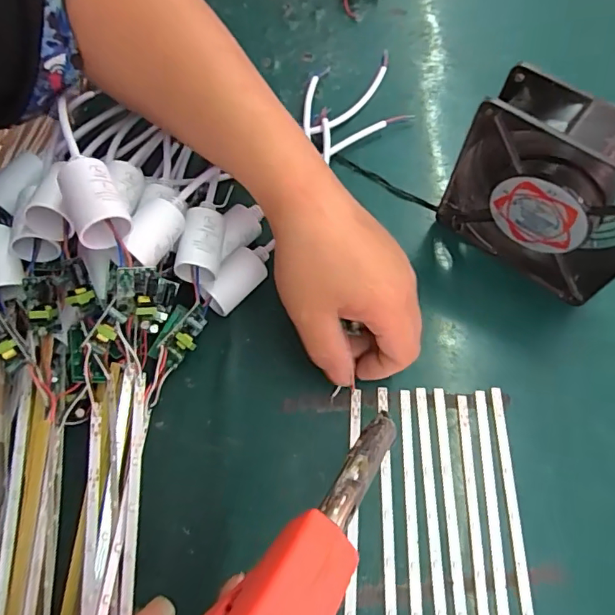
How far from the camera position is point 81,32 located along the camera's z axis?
30.1cm

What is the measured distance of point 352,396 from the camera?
322 mm

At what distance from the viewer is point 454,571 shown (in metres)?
0.285

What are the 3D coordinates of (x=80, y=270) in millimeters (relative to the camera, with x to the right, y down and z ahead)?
(-130, -21, 284)

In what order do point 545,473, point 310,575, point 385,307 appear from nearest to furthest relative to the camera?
point 310,575, point 385,307, point 545,473

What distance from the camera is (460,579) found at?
11.19 inches

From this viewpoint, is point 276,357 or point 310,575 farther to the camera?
point 276,357

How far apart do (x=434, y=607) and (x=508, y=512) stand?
69 mm

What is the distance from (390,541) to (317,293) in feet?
0.500

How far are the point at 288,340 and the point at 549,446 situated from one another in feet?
0.586

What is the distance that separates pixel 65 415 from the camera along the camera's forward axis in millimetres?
298

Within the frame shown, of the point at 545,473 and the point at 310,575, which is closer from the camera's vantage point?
the point at 310,575

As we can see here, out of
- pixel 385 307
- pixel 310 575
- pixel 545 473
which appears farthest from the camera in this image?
pixel 545 473

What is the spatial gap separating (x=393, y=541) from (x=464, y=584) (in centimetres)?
4.5

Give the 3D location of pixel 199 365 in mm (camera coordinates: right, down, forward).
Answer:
(-73, 39, 334)

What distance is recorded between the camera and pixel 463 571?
11.28 inches

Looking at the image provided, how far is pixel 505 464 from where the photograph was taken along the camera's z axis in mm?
306

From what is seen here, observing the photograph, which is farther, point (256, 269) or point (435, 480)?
point (256, 269)

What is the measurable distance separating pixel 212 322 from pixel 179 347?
34mm

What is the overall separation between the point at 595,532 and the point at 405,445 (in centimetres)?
11.8

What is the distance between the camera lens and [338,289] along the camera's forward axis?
0.896 ft

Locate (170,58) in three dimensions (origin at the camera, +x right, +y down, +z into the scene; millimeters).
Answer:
(-79, -144, 288)

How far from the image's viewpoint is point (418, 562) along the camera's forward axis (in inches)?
11.21
